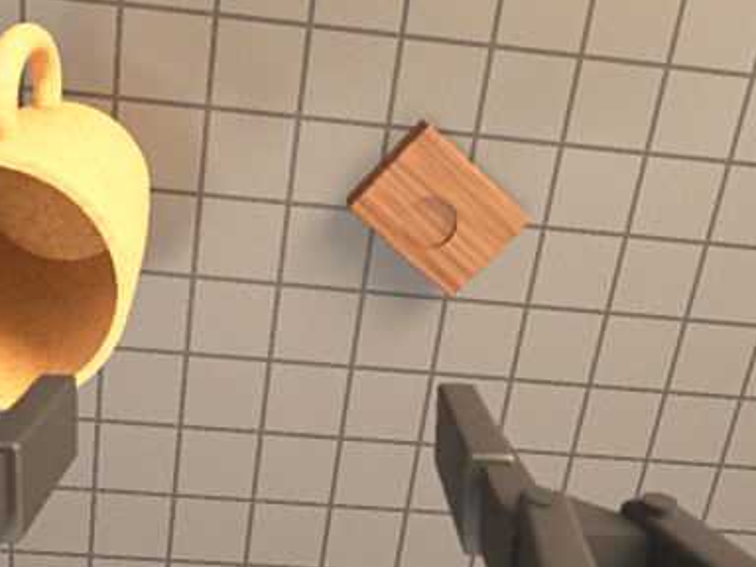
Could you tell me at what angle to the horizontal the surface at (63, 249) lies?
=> About 2 degrees.
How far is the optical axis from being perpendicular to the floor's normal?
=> About 65 degrees.
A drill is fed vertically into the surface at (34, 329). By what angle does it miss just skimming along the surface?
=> About 3 degrees.
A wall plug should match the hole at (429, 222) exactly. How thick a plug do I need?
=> About 0.02 m.
